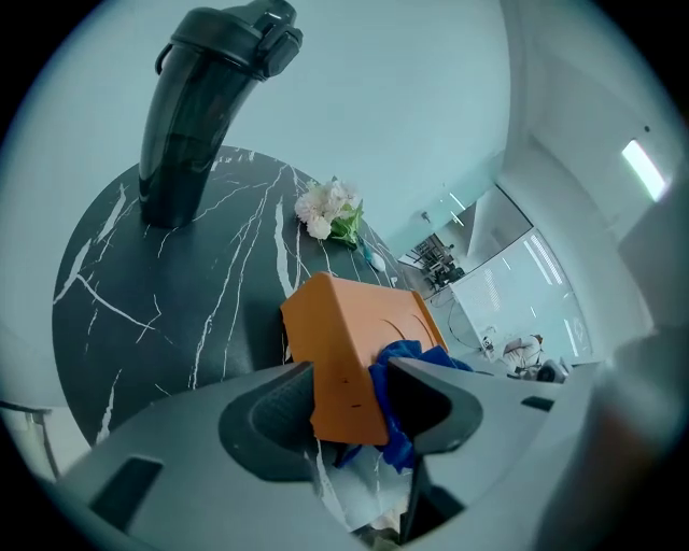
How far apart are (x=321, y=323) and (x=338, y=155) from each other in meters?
1.091

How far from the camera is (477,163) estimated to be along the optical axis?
129.8 centimetres

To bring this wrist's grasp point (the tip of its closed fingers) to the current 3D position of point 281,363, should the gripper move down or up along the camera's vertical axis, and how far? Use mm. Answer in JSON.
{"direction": "down", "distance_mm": 27}

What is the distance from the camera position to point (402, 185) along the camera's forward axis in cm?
129.1

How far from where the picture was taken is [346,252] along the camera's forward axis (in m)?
0.369

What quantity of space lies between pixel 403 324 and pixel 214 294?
215 mm

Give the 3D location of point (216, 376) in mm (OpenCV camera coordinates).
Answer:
(-99, 75, 94)

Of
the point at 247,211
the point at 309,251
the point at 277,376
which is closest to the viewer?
the point at 277,376

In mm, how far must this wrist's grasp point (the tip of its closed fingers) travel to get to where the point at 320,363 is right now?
34

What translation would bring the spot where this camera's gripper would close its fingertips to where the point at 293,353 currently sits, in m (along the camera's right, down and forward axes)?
(-0.060, 0.019, 0.035)

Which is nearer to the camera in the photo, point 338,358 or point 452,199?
point 338,358

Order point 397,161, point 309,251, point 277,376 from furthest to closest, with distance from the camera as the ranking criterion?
point 397,161
point 309,251
point 277,376

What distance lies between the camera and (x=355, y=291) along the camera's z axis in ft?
0.538

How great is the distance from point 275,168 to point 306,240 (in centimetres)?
27.0

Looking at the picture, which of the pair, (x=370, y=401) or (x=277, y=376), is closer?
(x=277, y=376)

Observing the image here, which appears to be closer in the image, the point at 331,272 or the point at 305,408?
the point at 305,408

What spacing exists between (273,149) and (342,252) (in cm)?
79.5

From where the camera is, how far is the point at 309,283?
14.3 cm

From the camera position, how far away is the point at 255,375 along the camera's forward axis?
0.066 m

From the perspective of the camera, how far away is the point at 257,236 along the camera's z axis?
20.4 cm

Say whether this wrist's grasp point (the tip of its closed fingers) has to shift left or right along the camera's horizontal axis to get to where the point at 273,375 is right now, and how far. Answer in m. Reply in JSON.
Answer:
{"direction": "left", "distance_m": 0.043}

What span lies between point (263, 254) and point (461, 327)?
2568 mm

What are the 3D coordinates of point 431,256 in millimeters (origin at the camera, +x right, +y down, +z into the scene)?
(2158, -562, 3858)

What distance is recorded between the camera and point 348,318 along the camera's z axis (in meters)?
0.117

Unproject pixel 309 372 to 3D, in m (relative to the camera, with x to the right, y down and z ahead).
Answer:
(-0.021, 0.054, 0.083)

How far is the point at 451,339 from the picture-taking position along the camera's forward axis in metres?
2.014

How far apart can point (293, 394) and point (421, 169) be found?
5.486 ft
